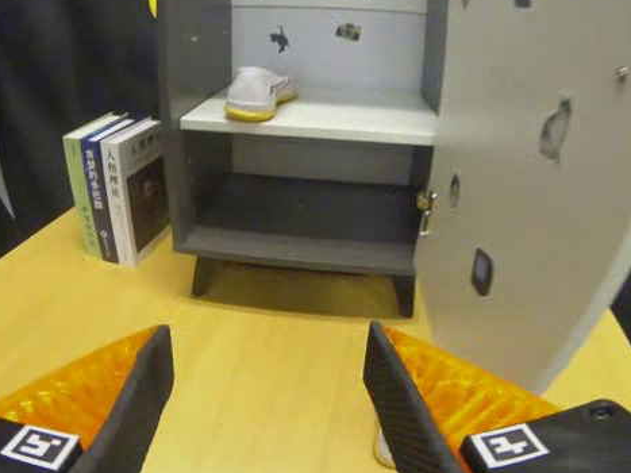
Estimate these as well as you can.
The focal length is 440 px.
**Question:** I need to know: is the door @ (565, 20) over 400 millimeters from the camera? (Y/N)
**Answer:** N

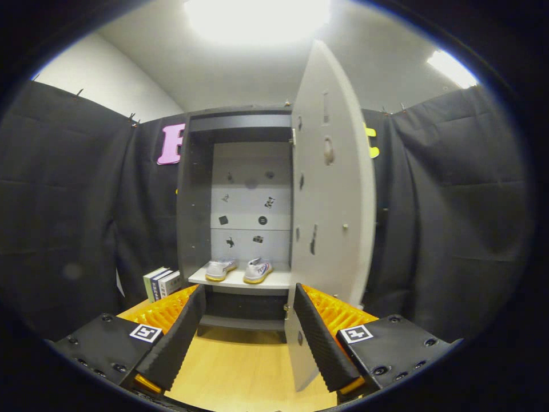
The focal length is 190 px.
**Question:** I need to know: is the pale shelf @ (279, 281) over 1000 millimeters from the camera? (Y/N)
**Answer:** N

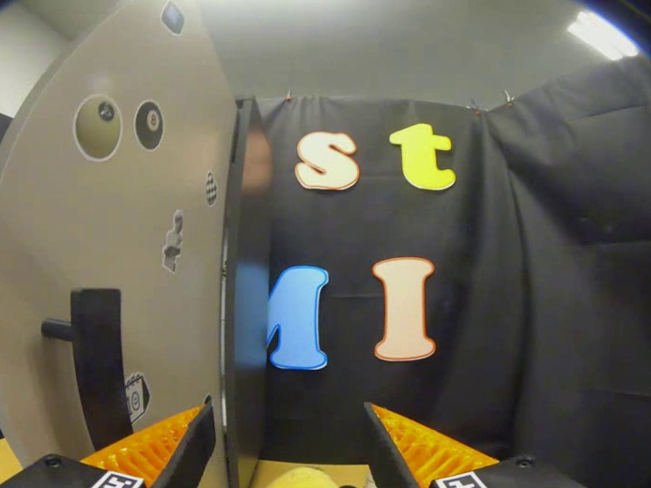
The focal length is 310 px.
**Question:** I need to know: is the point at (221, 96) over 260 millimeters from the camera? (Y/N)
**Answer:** Y

